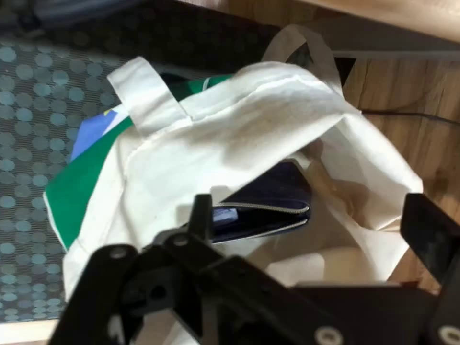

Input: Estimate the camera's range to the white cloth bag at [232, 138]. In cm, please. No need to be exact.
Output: 20 centimeters
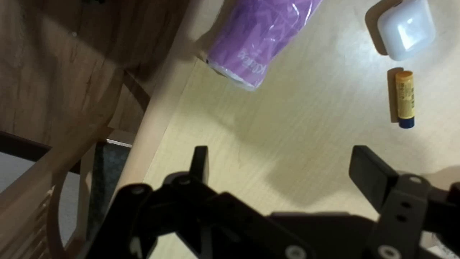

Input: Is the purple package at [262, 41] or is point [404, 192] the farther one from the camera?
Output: the purple package at [262, 41]
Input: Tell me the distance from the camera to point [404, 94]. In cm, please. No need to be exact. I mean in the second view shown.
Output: 28 centimeters
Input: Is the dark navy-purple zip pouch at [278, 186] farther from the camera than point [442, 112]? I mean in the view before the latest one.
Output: no
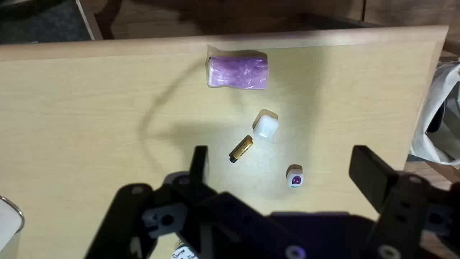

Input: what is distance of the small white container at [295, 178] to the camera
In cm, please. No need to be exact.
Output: 63 centimeters
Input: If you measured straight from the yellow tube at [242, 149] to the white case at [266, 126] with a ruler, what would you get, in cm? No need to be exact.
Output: 8 centimeters
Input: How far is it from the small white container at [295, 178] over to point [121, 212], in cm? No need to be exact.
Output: 58 centimeters
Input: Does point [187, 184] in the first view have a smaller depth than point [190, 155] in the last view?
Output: yes
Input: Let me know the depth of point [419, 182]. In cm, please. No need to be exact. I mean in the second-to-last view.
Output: 11 centimeters
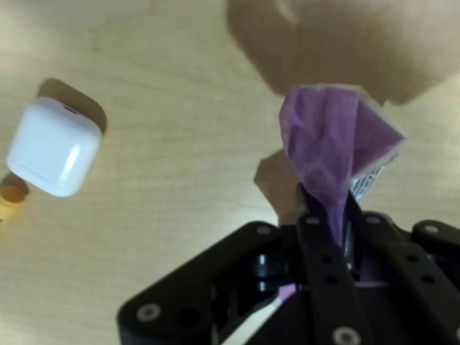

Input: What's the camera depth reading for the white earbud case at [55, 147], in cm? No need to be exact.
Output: 21 centimeters
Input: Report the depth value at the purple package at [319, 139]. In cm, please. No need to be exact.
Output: 14 centimeters
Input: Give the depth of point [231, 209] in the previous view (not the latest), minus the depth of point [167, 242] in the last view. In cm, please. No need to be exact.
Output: -15 centimeters
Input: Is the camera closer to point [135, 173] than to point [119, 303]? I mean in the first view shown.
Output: no
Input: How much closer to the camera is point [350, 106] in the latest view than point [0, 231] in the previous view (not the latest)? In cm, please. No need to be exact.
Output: 49 centimeters
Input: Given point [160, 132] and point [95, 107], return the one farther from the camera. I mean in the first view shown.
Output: point [95, 107]
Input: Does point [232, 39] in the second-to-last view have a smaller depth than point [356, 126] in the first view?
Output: no
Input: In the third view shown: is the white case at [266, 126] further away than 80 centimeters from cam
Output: no
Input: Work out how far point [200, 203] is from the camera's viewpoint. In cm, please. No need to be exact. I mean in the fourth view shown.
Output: 23 centimeters
